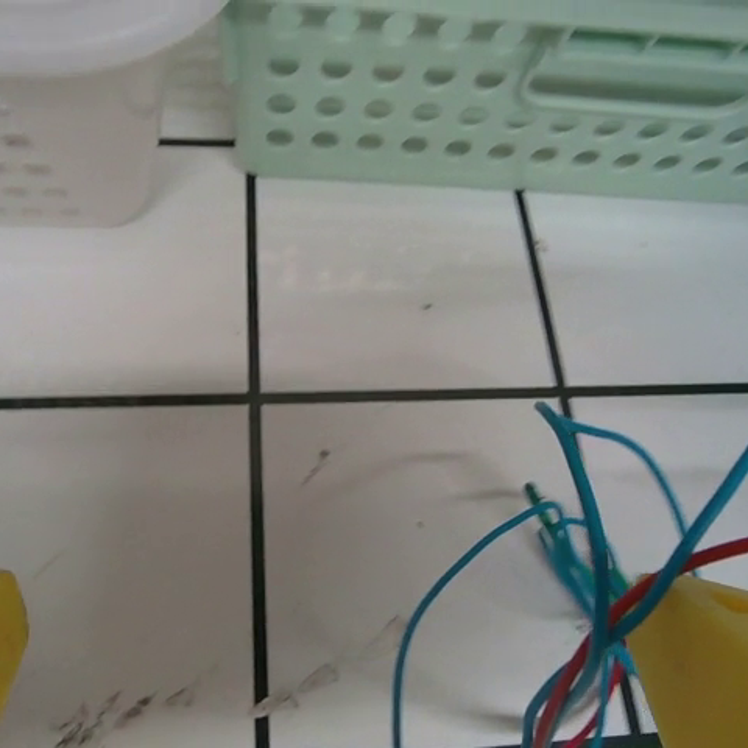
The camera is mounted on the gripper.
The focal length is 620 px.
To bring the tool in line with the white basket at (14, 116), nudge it left.
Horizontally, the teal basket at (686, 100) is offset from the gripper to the right.
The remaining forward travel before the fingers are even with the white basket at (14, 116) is 8 centimeters.
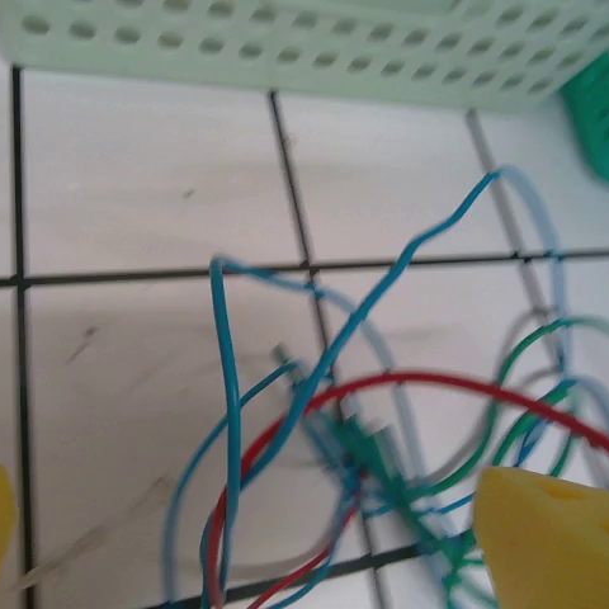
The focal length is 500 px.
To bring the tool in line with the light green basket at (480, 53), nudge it right.
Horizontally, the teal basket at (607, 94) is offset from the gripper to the right.
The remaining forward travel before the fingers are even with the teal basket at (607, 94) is 18 centimeters.
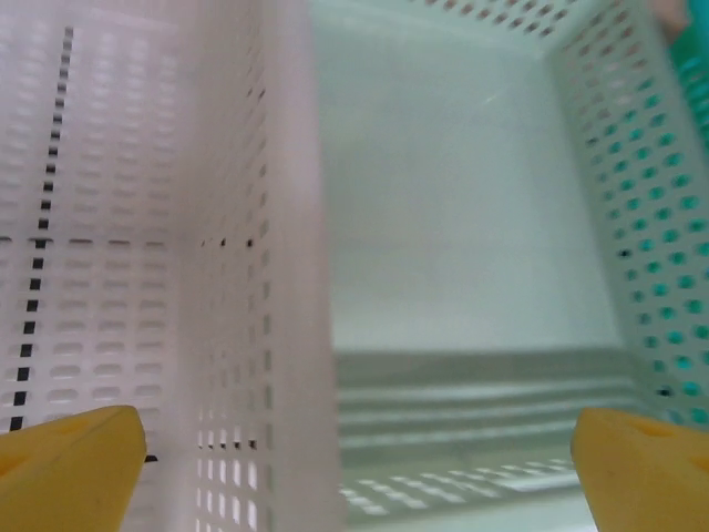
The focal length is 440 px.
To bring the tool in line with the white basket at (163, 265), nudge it left.
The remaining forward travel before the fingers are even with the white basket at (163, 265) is 12 centimeters.
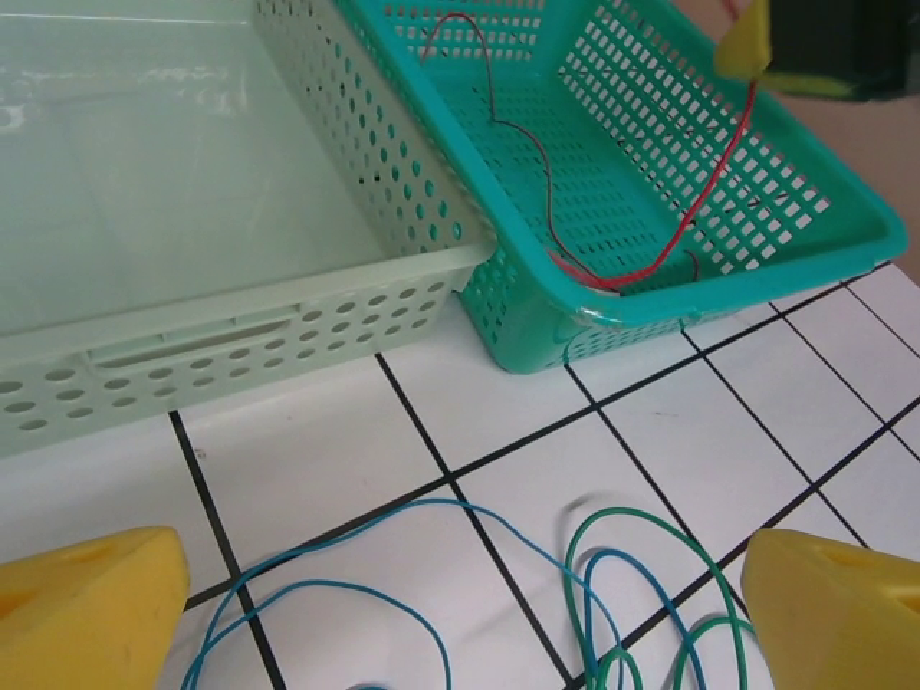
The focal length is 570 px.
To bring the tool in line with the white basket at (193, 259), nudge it left.
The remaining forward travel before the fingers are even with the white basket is 21 centimeters.
